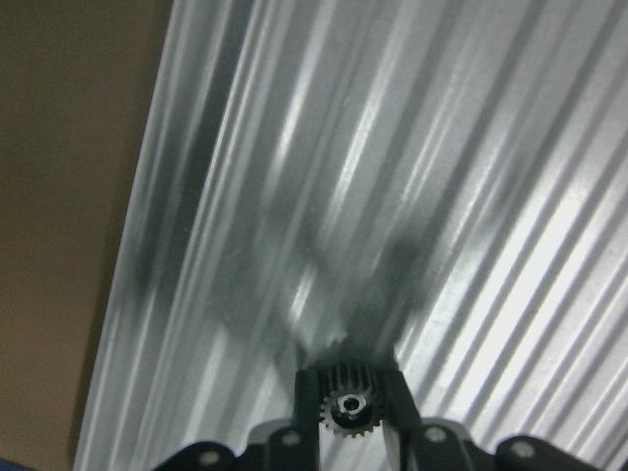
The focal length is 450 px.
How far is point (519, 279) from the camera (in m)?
0.14
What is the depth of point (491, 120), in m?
0.13
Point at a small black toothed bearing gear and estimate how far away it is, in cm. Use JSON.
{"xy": [351, 407], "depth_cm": 15.0}
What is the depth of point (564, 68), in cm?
12.2
